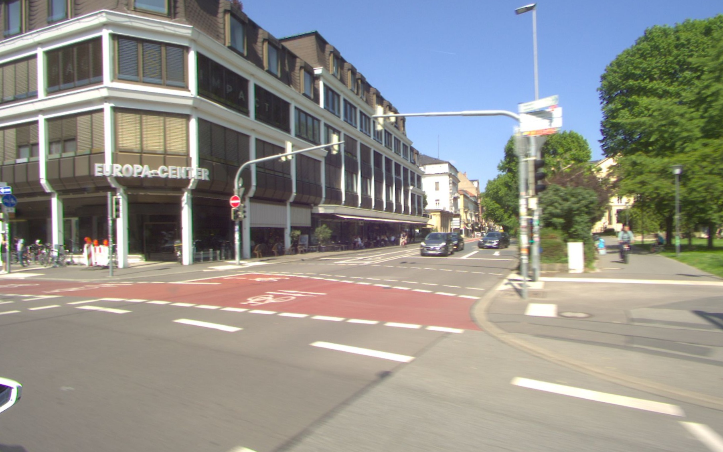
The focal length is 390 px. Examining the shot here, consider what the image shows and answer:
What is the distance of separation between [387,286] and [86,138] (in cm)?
1727

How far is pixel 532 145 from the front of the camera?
12223mm

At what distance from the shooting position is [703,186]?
64.7ft

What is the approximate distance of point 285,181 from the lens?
27.7 m

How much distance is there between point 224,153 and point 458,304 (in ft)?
57.8

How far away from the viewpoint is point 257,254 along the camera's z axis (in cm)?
2529

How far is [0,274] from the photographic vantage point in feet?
57.3

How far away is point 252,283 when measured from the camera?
1195 cm

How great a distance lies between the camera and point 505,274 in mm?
15111

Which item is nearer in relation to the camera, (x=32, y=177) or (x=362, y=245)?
(x=32, y=177)

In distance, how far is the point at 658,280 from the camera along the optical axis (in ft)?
37.9

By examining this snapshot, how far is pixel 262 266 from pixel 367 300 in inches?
459

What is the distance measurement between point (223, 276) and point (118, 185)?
28.5 feet

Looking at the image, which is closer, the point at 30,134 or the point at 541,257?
the point at 541,257

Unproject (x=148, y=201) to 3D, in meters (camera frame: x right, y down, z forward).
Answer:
(-12.07, -1.34, 22.63)

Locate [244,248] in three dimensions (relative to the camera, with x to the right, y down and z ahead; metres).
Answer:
(-7.25, 1.35, 24.50)

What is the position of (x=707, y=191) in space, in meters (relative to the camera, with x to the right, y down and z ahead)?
(17.60, -1.70, 19.67)

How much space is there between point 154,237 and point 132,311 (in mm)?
16983

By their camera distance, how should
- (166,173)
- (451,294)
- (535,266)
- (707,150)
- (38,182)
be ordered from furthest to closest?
(707,150) > (38,182) > (166,173) > (535,266) > (451,294)

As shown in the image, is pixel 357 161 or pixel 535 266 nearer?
pixel 535 266

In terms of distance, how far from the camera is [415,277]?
1366cm

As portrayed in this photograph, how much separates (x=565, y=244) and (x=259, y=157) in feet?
60.2

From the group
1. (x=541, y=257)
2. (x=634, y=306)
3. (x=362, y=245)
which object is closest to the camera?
(x=634, y=306)
